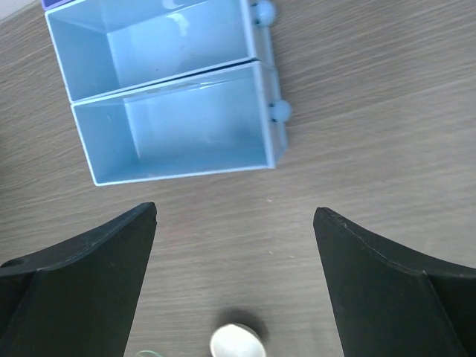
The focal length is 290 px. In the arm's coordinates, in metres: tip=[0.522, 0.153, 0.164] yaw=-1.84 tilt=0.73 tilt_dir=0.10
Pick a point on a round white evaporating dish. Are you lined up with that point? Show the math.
Round white evaporating dish: at (233, 340)
Spot straight below the gripper: (282, 168)
Offset right in the picture ~ -0.047 m
Offset up in the picture ~ -0.202 m
Picture right, in the arm's axes = (cos(yaw), sin(yaw)) = (cos(-1.84), sin(-1.84)) = (-0.266, -0.964)
Picture up, in the arm's axes = (-sin(yaw), cos(yaw)) = (0.964, -0.266)
Move = offset right * picture right + offset up * picture up = -0.047 * (-0.266, -0.964) + (-0.202) * (0.964, -0.266) = (-0.182, 0.099) m
Goal = tip + move = (0.522, 0.153) + (-0.182, 0.099) = (0.340, 0.252) m
Length of the move = sqrt((-0.182)**2 + 0.099**2) = 0.207 m
Lined up (within 0.02 m)? 0.207 >= 0.02, so no
